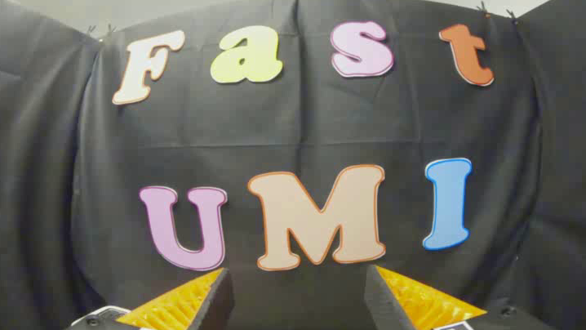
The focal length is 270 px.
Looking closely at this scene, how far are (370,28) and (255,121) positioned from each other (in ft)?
1.782

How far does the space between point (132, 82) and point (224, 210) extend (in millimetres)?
655

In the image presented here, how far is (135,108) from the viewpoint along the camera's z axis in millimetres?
807

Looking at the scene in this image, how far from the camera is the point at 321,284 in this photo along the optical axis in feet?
2.287

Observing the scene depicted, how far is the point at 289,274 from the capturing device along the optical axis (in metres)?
0.706

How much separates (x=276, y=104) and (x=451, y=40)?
69.4 cm

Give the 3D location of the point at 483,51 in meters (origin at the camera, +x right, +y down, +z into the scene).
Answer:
(0.714, -0.497, 0.728)

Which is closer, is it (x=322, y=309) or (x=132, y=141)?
(x=322, y=309)

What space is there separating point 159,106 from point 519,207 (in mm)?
1291

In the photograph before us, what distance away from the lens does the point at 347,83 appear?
29.67 inches

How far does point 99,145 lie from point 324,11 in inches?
38.85

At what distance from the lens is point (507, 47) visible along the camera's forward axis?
28.29 inches

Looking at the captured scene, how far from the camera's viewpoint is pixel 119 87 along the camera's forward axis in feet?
2.732

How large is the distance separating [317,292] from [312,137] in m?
0.514

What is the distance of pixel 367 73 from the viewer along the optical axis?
759mm

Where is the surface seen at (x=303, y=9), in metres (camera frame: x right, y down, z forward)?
(0.032, -0.642, 0.810)

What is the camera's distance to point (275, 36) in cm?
80.1

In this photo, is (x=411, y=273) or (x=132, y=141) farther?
(x=132, y=141)

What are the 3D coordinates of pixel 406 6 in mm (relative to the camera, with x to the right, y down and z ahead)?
(420, -686, 772)

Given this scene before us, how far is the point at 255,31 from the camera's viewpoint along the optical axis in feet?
2.662
